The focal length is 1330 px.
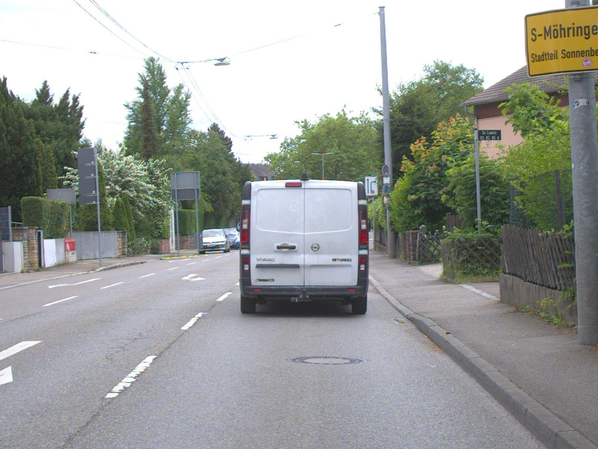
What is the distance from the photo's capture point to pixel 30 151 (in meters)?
48.0

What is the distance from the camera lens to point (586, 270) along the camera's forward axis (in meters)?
14.1

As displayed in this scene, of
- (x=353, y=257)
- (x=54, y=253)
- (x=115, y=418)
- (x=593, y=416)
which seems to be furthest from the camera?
(x=54, y=253)

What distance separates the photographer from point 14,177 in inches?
1925

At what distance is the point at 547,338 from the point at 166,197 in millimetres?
56598

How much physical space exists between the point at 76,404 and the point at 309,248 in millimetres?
8208

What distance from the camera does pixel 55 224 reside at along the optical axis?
4514cm

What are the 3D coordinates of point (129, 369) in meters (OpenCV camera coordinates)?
(-1.57, 1.33, 12.33)

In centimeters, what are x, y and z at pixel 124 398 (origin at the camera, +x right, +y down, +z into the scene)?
(-137, 136, 1047)

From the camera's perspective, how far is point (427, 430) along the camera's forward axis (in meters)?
9.07

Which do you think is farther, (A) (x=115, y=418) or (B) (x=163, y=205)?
(B) (x=163, y=205)

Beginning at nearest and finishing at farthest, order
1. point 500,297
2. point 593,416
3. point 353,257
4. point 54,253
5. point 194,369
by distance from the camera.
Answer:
point 593,416 < point 194,369 < point 353,257 < point 500,297 < point 54,253

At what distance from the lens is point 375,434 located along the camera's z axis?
347 inches

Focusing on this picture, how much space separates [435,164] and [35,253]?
1283cm

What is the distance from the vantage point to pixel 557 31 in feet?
40.7

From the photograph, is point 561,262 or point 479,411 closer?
point 479,411

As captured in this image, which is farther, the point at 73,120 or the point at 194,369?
the point at 73,120

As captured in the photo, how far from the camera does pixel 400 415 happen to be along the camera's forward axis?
9624 mm

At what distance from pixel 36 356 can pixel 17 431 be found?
482 centimetres

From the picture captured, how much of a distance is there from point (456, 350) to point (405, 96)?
33.5 m

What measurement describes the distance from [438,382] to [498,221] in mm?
15315

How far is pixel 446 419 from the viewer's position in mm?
9581

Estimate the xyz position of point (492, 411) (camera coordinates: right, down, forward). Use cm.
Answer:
(144, 138, 991)
